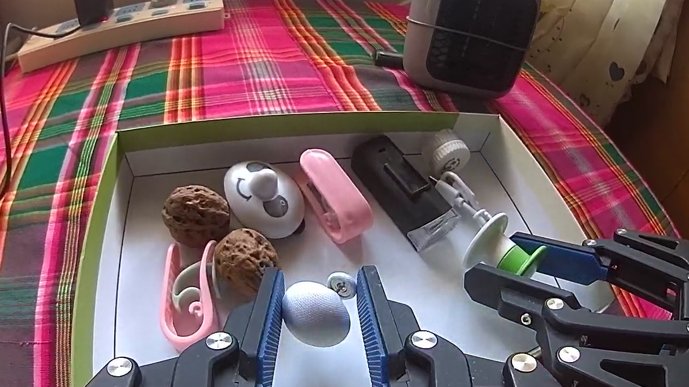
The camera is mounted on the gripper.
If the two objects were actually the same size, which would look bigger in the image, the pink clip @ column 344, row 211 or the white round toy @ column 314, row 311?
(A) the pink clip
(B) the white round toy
B
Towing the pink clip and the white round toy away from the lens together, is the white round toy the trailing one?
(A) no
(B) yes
B
